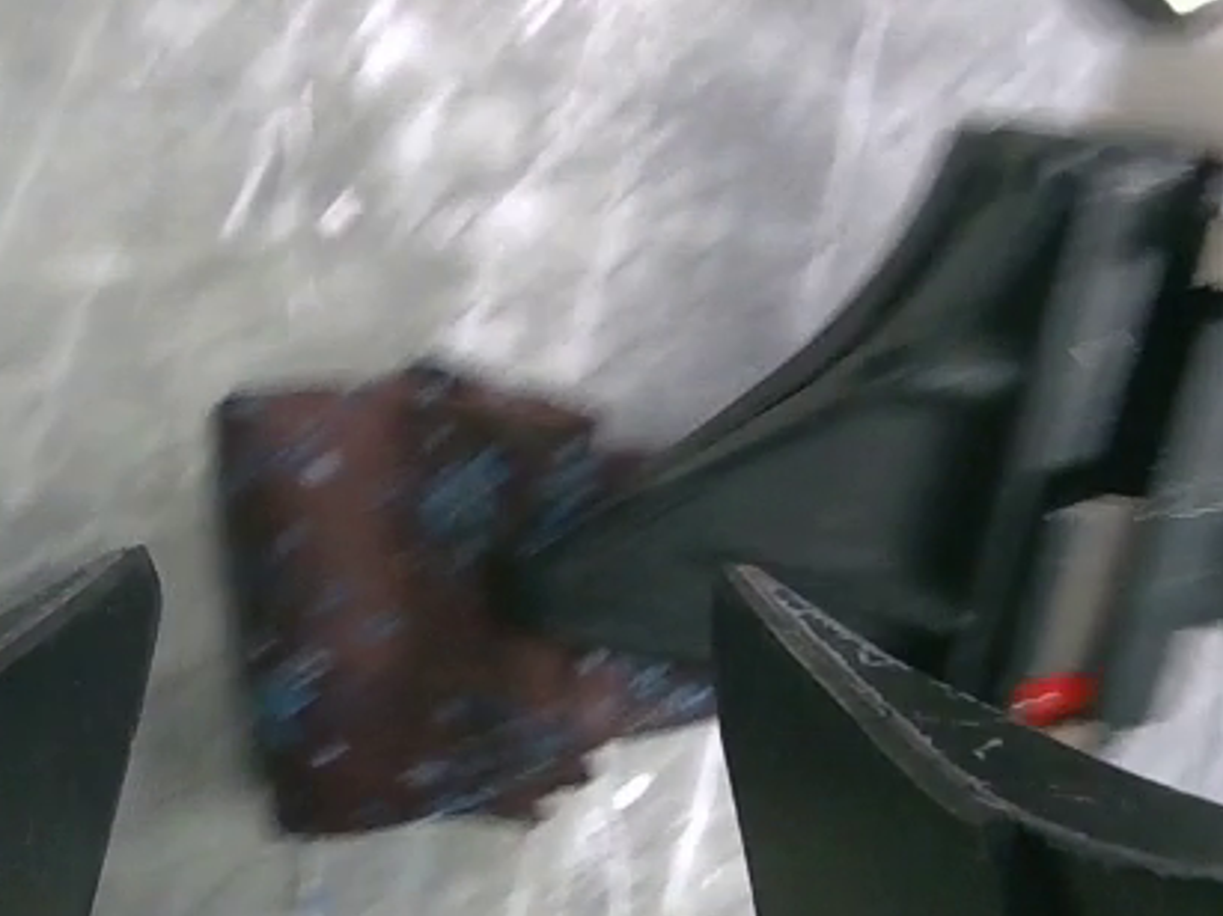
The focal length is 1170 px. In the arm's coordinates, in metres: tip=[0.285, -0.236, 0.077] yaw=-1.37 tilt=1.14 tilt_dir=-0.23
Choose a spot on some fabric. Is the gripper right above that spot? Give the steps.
Fabric: at (382, 501)
Going straight down, the gripper lands at: (195, 576)
Offset right in the image ≈ 0.021 m
Offset up in the image ≈ 0.012 m
Image right, in the arm's axes = (cos(yaw), sin(yaw)) = (cos(-1.37), sin(-1.37)) = (0.199, -0.980)
Image up, in the arm's axes = (-sin(yaw), cos(yaw)) = (0.980, 0.199)
Move = offset right * image right + offset up * image up = 0.021 * (0.199, -0.980) + 0.012 * (0.980, 0.199) = (0.016, -0.018) m
Goal = tip + move = (0.285, -0.236) + (0.016, -0.018) = (0.301, -0.254) m
Distance to move = sqrt(0.016^2 + (-0.018)^2) = 0.024 m
Lined up (within 0.02 m)? 0.024 >= 0.02, so no
